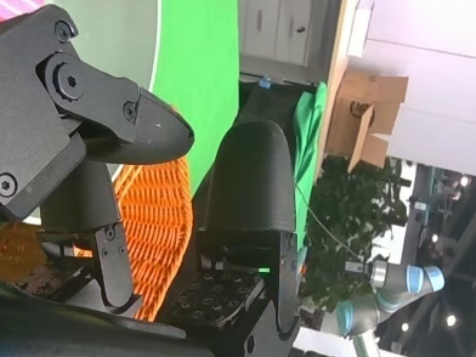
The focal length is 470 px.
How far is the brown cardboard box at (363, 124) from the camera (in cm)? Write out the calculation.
Real size ≈ 46.5 cm
Endpoints: (353, 167), (376, 75)
Size in pixels = √((376 − 353)² + (167 − 75)²) = 95 px
Depth = focal length × real size / size in pixels = 470 × 46.5 / 95 = 230.1 cm
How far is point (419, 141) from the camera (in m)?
2.635
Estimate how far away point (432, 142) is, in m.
2.620
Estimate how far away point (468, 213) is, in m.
4.987
